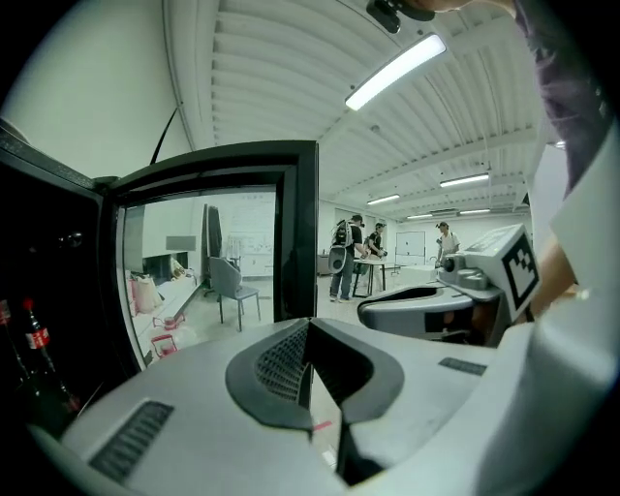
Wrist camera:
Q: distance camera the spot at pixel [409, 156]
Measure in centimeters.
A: ~257.6 cm
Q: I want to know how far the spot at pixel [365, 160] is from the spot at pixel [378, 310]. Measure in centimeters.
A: ~378.8 cm
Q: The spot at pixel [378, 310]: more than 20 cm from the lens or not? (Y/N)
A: N
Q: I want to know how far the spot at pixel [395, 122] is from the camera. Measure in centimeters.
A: ~174.3 cm
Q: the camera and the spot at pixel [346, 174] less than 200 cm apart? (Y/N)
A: N
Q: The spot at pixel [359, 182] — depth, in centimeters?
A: ~423.3 cm
